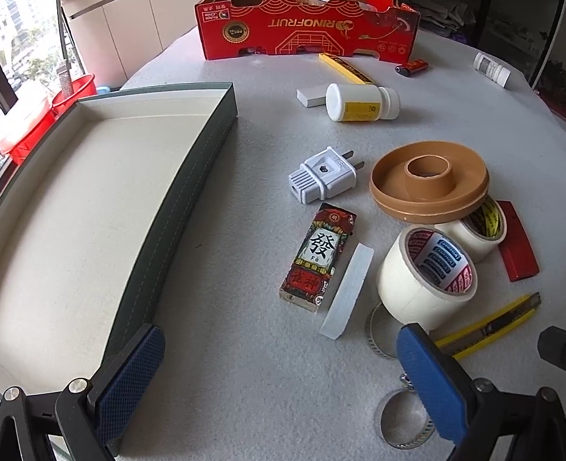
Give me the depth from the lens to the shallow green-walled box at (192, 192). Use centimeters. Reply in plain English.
From where the picture was taken, the shallow green-walled box at (192, 192) is about 18.3 cm away.
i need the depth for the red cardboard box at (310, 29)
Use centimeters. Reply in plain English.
Relative to the camera, the red cardboard box at (310, 29) sits at a depth of 28.9 cm.
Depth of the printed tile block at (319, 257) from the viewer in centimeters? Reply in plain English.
Seen from the camera, the printed tile block at (319, 257) lies at a depth of 15.5 cm.
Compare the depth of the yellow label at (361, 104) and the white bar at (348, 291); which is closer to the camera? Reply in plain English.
Comparing the yellow label at (361, 104) with the white bar at (348, 291), the nearer to the camera is the white bar.
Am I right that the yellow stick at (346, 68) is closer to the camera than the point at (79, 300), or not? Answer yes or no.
no
